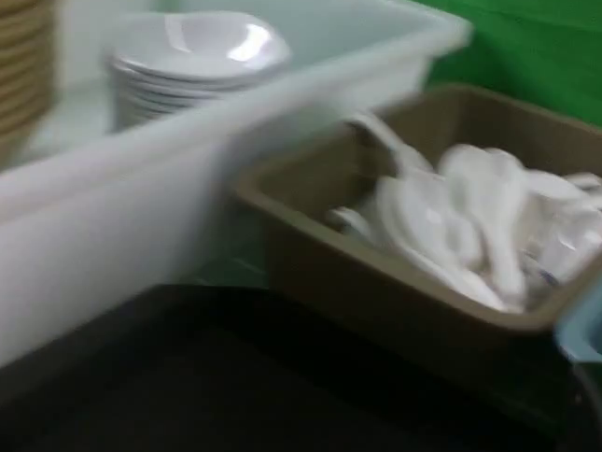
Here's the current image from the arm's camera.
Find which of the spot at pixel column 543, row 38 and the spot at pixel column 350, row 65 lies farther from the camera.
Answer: The spot at pixel column 543, row 38.
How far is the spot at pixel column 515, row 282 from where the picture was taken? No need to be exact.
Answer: 51 cm.
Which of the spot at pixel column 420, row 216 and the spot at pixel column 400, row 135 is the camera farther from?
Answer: The spot at pixel column 400, row 135.
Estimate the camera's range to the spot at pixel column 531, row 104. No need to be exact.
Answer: 75 cm.
